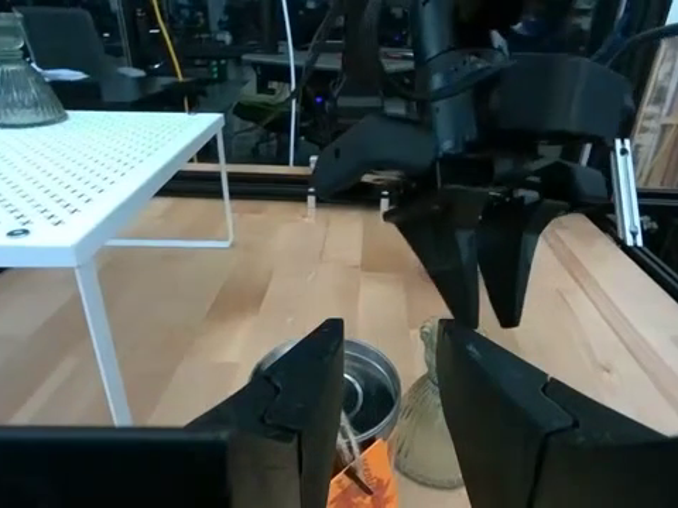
- Under 300 mm from the camera, the surface at <240, 258>? (yes/no)
- no
- Distance between the surface at <153, 381> and the surface at <673, 209> please
Measure in mm. No need to be exact.
- about 725 mm
- Can you tell how far the surface at <71, 124> is from the camera? Measure in mm. No need to be exact.
- about 441 mm
- Relative to the surface at <447, 350>, how far back does the surface at <673, 209> sit? Measure in mm. No need to be exact.
- about 565 mm
- Which object has the greater depth, the surface at <603, 157> or the surface at <153, 381>?
- the surface at <603, 157>
